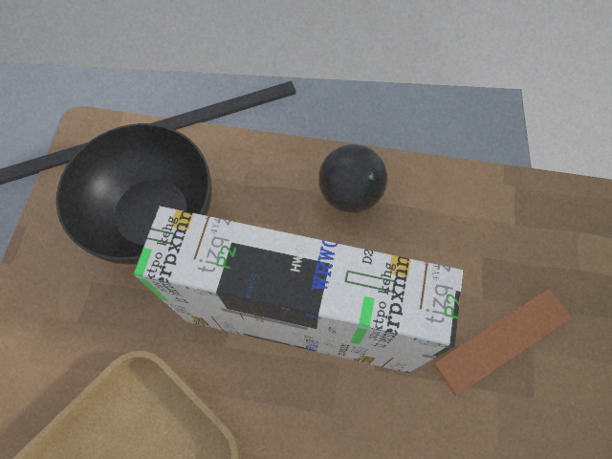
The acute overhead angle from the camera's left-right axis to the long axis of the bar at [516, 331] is 31 degrees.
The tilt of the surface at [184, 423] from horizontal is 0 degrees.
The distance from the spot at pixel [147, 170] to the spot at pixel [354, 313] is 242 mm.
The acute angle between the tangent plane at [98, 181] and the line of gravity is 39 degrees.
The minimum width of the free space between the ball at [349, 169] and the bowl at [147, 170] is 82 mm.
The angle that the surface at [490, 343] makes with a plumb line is 90 degrees.
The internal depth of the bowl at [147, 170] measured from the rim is 42 mm.
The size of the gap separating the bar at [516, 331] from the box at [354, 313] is 17 mm.
